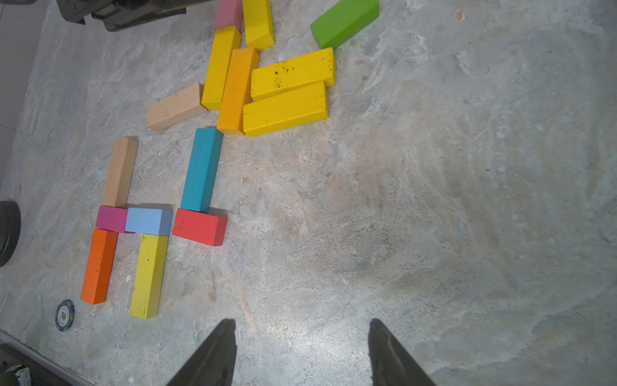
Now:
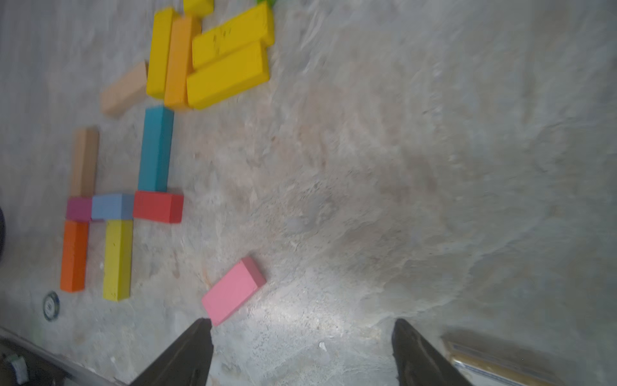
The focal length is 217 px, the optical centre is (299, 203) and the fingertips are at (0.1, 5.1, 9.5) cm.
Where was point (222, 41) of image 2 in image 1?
[283, 76]
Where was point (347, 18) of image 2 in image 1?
[411, 72]
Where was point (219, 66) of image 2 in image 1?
[279, 99]
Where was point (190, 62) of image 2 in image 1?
[248, 91]
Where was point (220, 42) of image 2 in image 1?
[281, 77]
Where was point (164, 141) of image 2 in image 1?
[212, 162]
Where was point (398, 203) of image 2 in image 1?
[458, 254]
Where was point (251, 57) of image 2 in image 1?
[313, 95]
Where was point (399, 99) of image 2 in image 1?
[462, 154]
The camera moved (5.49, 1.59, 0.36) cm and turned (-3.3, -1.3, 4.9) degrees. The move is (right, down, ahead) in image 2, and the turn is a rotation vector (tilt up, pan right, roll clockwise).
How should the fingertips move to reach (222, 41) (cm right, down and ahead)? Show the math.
Match in image 1: (283, 76)
Lens distortion: small
Corrected for the turn = (283, 76) rotated by (3.3, 1.3, -4.9) degrees = (276, 61)
Shift in x = 276 - 222 = 54 px
Pixels from centre = 276 - 299 = -23 px
Depth = (focal length * move right - pixels from centre * move ahead) / shift = (217 * 5.49 - (-23) * 0.36) / 54 = (1191.33 - (-8.28)) / 54 = 1199.61 / 54 = 22.2 cm
Right of the camera: about -7.9 cm
Down from the camera: about -15.5 cm
From the fingertips = (right, down, depth) - fingertips = (-7.9, -15.5, 22.2) - (0.1, 5.1, 9.5) = (-8.0, -20.6, 12.7) cm
Between the fingers? no
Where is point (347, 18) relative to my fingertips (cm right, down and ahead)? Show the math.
Match in image 1: (411, 72)
Lens distortion: small
Corrected for the turn = (411, 72) rotated by (3.3, 1.3, -4.9) degrees = (409, 43)
Shift in x = 409 - 347 = 62 px
Pixels from centre = 409 - 299 = 110 px
Depth = (focal length * move right - pixels from centre * move ahead) / shift = (217 * 5.49 - 110 * 0.36) / 62 = (1191.33 - 39.6) / 62 = 1151.73 / 62 = 18.6 cm
Right of the camera: about 4.2 cm
Down from the camera: about -14.9 cm
From the fingertips = (right, down, depth) - fingertips = (4.2, -14.9, 18.6) - (0.1, 5.1, 9.5) = (4.1, -20.0, 9.1) cm
Between the fingers? no
